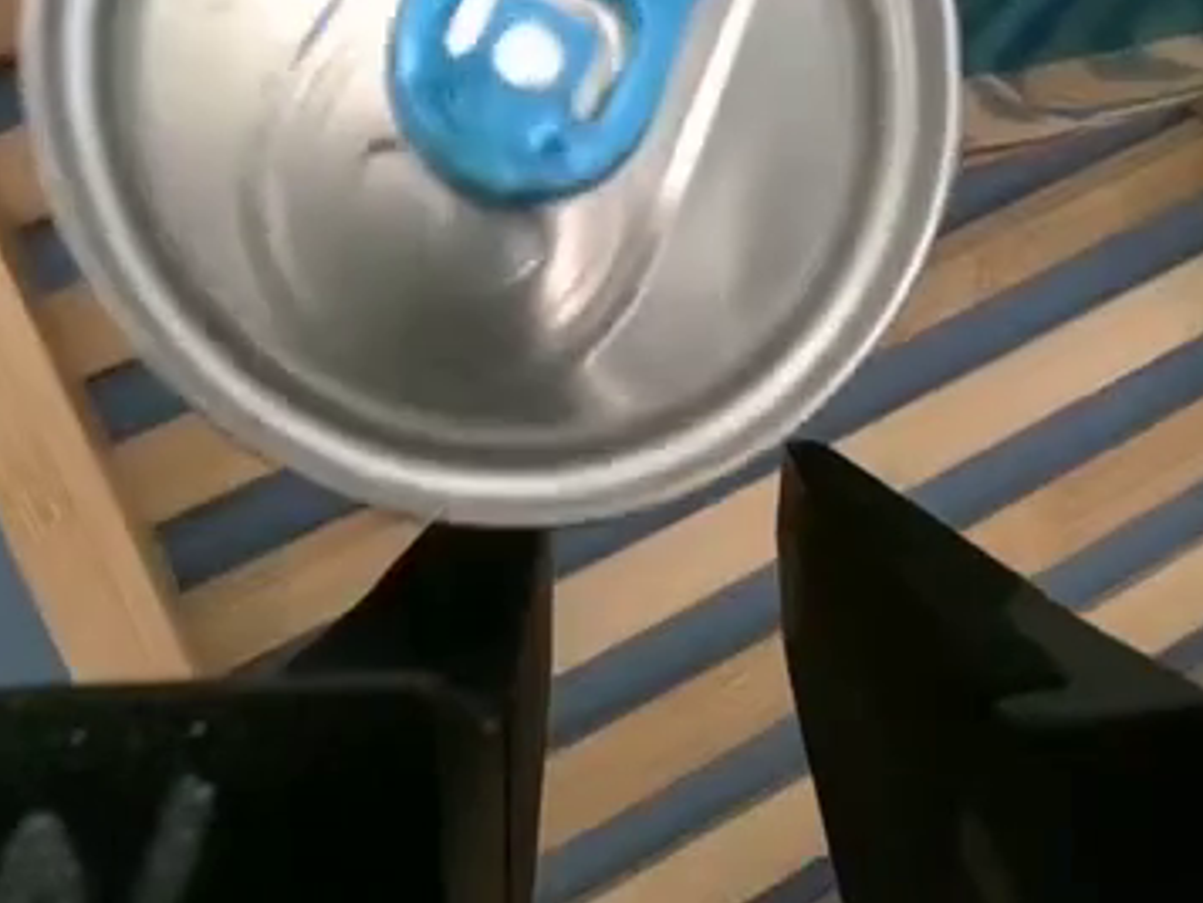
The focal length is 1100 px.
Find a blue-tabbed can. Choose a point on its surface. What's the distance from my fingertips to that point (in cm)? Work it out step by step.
Where the fingertips would meet: pixel (673, 495), depth ≈ 10.9 cm
Blue-tabbed can: pixel (488, 96), depth ≈ 6.2 cm
Ahead = object depth - fingertip depth = 6.2 - 10.9 = -4.7 cm
Right of the fingertips ≈ -1.5 cm
Down from the fingertips ≈ -3.0 cm
Total distance = √(ahead² + right² + down²) = √((-4.7)² + (-1.5)² + (-3.0)²) = 5.8 cm
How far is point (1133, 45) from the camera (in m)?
0.094
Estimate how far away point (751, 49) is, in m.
0.067
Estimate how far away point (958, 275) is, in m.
0.213
